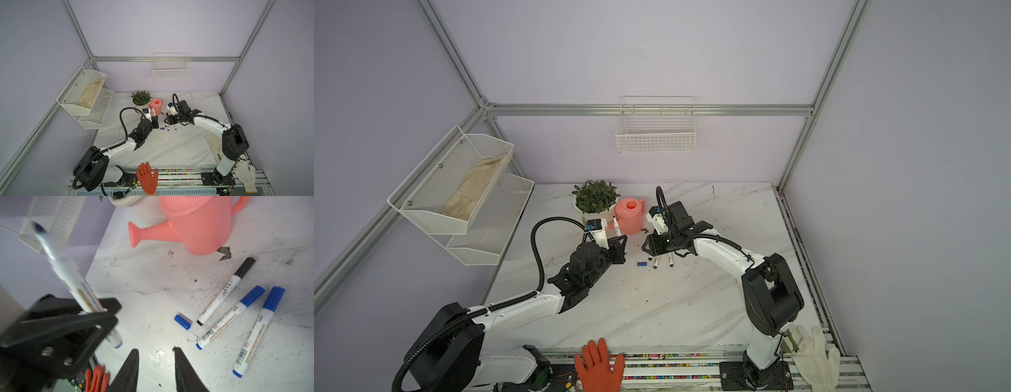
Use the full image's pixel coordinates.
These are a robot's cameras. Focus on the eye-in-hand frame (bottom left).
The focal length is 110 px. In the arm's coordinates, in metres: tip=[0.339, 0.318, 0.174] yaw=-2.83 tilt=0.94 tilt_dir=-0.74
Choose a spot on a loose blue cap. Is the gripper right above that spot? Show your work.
Loose blue cap: at (182, 322)
Going straight down, the gripper lands at: (197, 339)
Error right in the picture ≈ -0.024 m
Error up in the picture ≈ 0.031 m
Picture right, in the arm's axes = (cos(yaw), sin(yaw)) = (cos(-2.83), sin(-2.83)) = (-0.952, -0.307)
Picture up, in the arm's axes = (-sin(yaw), cos(yaw)) = (0.307, -0.952)
Move = error right · picture right + error up · picture up = -0.024 · (-0.952, -0.307) + 0.031 · (0.307, -0.952) = (0.032, -0.022) m
New position = tip + move = (0.339, 0.318) + (0.032, -0.022) = (0.371, 0.296) m
Distance to move = √(0.032² + (-0.022)²) = 0.039 m
Lined up (within 0.02 m)? 0.039 ≥ 0.02, so no
